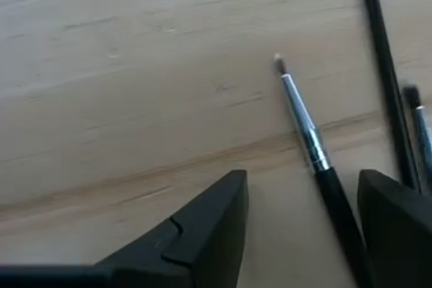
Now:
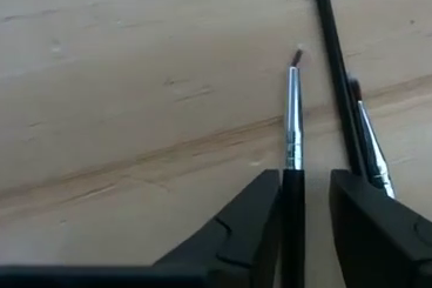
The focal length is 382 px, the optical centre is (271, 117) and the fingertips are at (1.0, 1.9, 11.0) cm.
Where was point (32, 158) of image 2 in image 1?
[91, 159]
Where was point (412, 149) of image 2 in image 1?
out of view
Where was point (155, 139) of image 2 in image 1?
[207, 144]
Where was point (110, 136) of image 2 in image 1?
[165, 140]
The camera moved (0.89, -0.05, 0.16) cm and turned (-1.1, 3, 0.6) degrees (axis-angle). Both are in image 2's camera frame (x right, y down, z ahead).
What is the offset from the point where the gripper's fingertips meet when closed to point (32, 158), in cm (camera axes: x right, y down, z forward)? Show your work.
In image 1: (91, 159)
Lens distortion: small
Corrected for the turn = (91, 159) rotated by (1.1, -3, -0.6) degrees = (67, 155)
Shift in x = 67 - 32 = 35 px
Pixels from centre = 67 - 271 = -204 px
Depth = (focal length · move right - pixels from centre · move ahead) / shift = (382 · 0.89 - (-204) · 0.16) / 35 = (339.98 - (-32.64)) / 35 = 372.62 / 35 = 10.6 cm
Right of the camera = (x - centre x) · depth / focal length = (32 - 271) · 10.6 / 382 = -6.6 cm
Down from the camera = (y - centre y) · depth / focal length = (158 - 117) · 10.6 / 382 = 1.1 cm
Offset = (right, down, depth) - fingertips = (-6.6, 1.1, 10.6) - (1.0, 1.9, 11.0) = (-7.6, -0.8, -0.4) cm
Would the fingertips close on that exact spot? no
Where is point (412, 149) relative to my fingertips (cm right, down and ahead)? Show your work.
In image 1: out of view, so can't triangulate
Depth by eye ≈ 11.1 cm
Right of the camera = (x - centre x) · depth / focal length = (412 - 271) · 11.1 / 382 = 4.1 cm
Down from the camera = (y - centre y) · depth / focal length = (149 - 117) · 11.1 / 382 = 0.9 cm
Offset = (right, down, depth) - fingertips = (4.1, 0.9, 11.1) - (1.0, 1.9, 11.0) = (3.1, -1.0, 0.1) cm
Would the fingertips close on that exact spot? maybe
